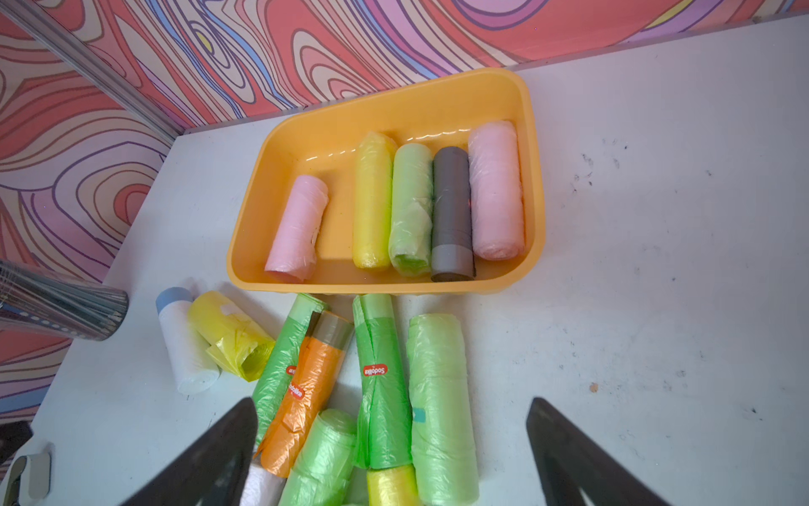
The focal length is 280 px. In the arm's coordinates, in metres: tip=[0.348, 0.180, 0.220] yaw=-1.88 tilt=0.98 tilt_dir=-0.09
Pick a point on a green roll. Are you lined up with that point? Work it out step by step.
Green roll: at (445, 462)
Spot straight below the gripper: (454, 414)
Gap right in the image: about -0.010 m
Gap up in the image: about -0.032 m
Image right, in the arm's axes = (cos(yaw), sin(yaw)) = (cos(-1.88), sin(-1.88)) = (-0.304, -0.953)
Image up, in the arm's axes = (-sin(yaw), cos(yaw)) = (0.953, -0.304)
Move = gap right * image right + gap up * image up = -0.010 * (-0.304, -0.953) + (-0.032) * (0.953, -0.304) = (-0.027, 0.019) m
Goal = tip + move = (0.348, 0.180) + (-0.027, 0.019) = (0.321, 0.199) m
Distance to move = sqrt((-0.027)^2 + 0.019^2) = 0.033 m
Lined up (within 0.02 m)? 0.033 >= 0.02, so no
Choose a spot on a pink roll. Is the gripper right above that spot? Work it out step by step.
Pink roll: at (293, 257)
Spot straight below the gripper: (454, 414)
Gap right in the image: about -0.186 m
Gap up in the image: about 0.163 m
Image right, in the arm's axes = (cos(yaw), sin(yaw)) = (cos(-1.88), sin(-1.88)) = (-0.304, -0.953)
Image up, in the arm's axes = (-sin(yaw), cos(yaw)) = (0.953, -0.304)
Move = gap right * image right + gap up * image up = -0.186 * (-0.304, -0.953) + 0.163 * (0.953, -0.304) = (0.212, 0.128) m
Goal = tip + move = (0.348, 0.180) + (0.212, 0.128) = (0.560, 0.308) m
Distance to move = sqrt(0.212^2 + 0.128^2) = 0.248 m
Lined up (within 0.02 m)? 0.248 >= 0.02, so no
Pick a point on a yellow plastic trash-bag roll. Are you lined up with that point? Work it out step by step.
Yellow plastic trash-bag roll: at (240, 341)
Spot straight below the gripper: (454, 414)
Gap right in the image: about -0.239 m
Gap up in the image: about 0.068 m
Image right, in the arm's axes = (cos(yaw), sin(yaw)) = (cos(-1.88), sin(-1.88)) = (-0.304, -0.953)
Image up, in the arm's axes = (-sin(yaw), cos(yaw)) = (0.953, -0.304)
Move = gap right * image right + gap up * image up = -0.239 * (-0.304, -0.953) + 0.068 * (0.953, -0.304) = (0.137, 0.207) m
Goal = tip + move = (0.348, 0.180) + (0.137, 0.207) = (0.485, 0.387) m
Distance to move = sqrt(0.137^2 + 0.207^2) = 0.248 m
Lined up (within 0.02 m)? 0.248 >= 0.02, so no
